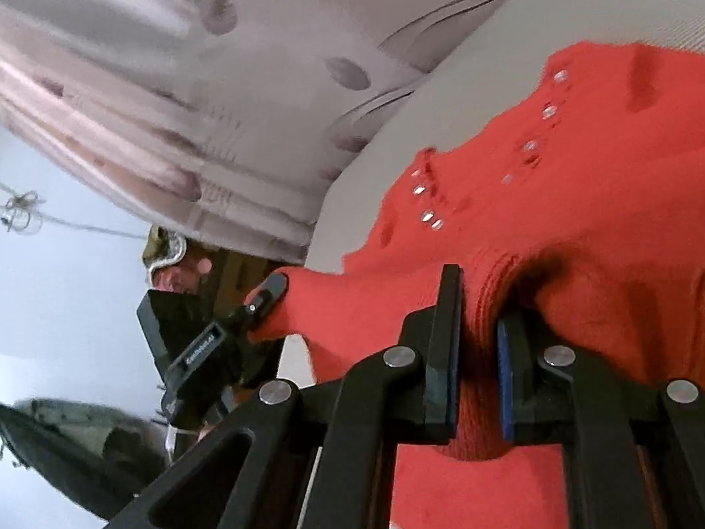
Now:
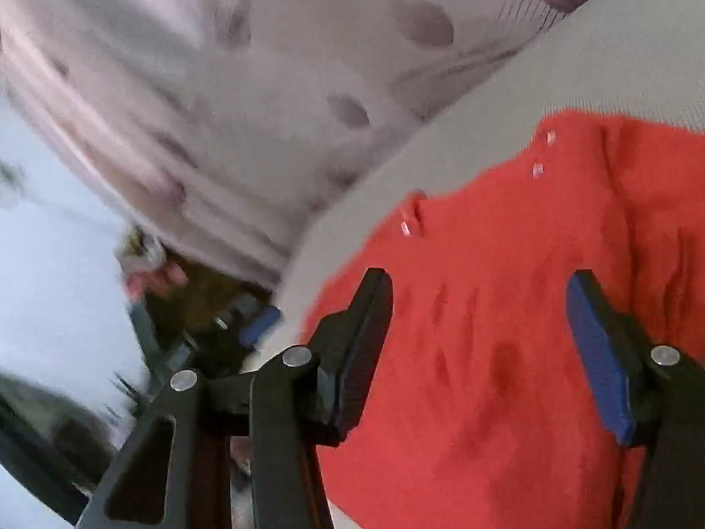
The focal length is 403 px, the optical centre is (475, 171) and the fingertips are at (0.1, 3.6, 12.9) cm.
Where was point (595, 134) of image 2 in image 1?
[609, 67]
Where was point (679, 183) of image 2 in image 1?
out of view
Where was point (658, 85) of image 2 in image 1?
[670, 8]
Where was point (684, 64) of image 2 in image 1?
out of view
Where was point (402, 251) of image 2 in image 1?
[420, 213]
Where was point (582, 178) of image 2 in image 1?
[599, 115]
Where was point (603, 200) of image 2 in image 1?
[625, 142]
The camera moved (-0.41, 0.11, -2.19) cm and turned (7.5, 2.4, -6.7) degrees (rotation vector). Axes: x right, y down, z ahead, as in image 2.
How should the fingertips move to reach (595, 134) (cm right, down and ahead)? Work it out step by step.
In image 1: (609, 67)
Lens distortion: small
Without the rotation = (609, 67) rotated by (-7.5, -2.4, 6.7) degrees = (596, 137)
Disparity in y = 137 - 134 = 3 px, too small to triangulate
Estimated depth ≈ 21.8 cm
Right of the camera ≈ 6.7 cm
Down from the camera ≈ -2.1 cm
From the fingertips = (right, down, depth) - fingertips = (6.7, -2.1, 21.8) - (0.1, 3.6, 12.9) = (6.6, -5.7, 8.9) cm
Between the fingers? no
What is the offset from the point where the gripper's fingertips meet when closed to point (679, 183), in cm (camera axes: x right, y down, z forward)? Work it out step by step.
In image 1: out of view, so can't triangulate
Estimated depth ≈ 16.1 cm
Right of the camera ≈ 9.0 cm
Down from the camera ≈ 0.5 cm
From the fingertips = (right, down, depth) - fingertips = (9.0, 0.5, 16.1) - (0.1, 3.6, 12.9) = (8.9, -3.1, 3.2) cm
Between the fingers? no
